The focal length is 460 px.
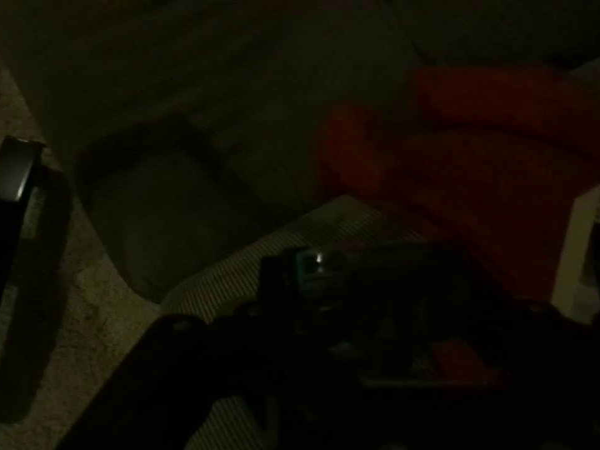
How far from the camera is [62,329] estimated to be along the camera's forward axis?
3.269ft

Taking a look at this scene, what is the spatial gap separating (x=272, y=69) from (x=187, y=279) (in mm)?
340

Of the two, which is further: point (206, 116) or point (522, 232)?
point (206, 116)

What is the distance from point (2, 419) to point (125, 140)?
72.9cm

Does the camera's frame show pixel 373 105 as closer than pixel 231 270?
No

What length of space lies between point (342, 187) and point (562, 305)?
320 mm

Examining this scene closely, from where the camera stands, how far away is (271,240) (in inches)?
20.74

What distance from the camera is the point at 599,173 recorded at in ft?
1.258

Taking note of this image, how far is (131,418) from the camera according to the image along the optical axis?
0.083m

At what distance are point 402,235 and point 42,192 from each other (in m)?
0.922

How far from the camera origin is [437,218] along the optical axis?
16.11 inches

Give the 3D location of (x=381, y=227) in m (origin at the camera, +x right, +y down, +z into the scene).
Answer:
(0.079, 0.003, 0.449)

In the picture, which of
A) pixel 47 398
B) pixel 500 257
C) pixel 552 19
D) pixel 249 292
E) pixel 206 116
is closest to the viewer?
pixel 500 257

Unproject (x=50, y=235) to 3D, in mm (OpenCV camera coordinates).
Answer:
(-565, 25, 1023)

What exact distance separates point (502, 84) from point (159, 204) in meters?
0.456

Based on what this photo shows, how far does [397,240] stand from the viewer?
1.394ft

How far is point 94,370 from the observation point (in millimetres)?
993

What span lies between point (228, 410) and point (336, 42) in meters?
0.567

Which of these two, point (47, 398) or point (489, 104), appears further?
point (47, 398)

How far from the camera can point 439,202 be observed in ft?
1.363

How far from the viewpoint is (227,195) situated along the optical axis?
0.658 metres

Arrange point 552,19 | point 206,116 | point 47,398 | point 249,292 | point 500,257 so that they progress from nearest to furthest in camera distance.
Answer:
point 500,257 < point 249,292 < point 552,19 < point 206,116 < point 47,398

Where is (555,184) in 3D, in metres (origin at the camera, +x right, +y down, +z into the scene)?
(0.214, -0.034, 0.391)
